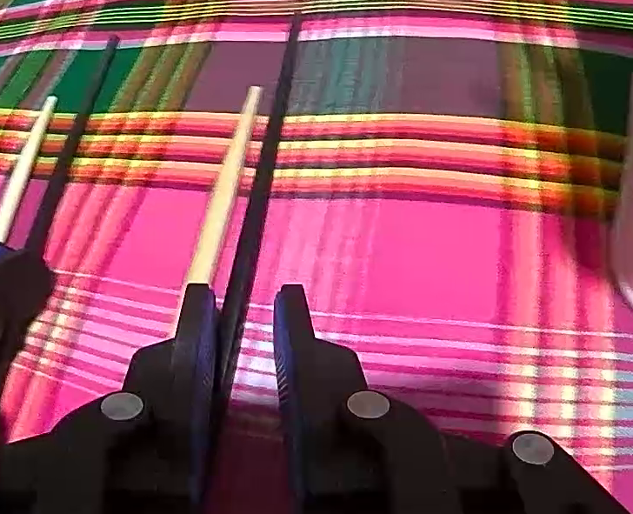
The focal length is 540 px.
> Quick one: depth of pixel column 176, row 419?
Measured from the camera, pixel column 176, row 419 is 7.9 centimeters away.
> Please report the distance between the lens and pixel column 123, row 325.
The distance between the lens and pixel column 123, row 325 is 13.5 centimeters.
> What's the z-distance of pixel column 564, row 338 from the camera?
From the lens, pixel column 564, row 338 is about 11.6 centimeters away.
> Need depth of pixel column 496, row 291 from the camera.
The depth of pixel column 496, row 291 is 12.4 centimeters.
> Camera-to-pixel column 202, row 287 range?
From where the picture was taken, pixel column 202, row 287 is about 11.6 centimeters away.
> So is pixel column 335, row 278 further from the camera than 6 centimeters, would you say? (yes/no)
Yes.
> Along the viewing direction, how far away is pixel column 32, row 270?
From where the picture was taken, pixel column 32, row 270 is about 13.5 centimeters away.
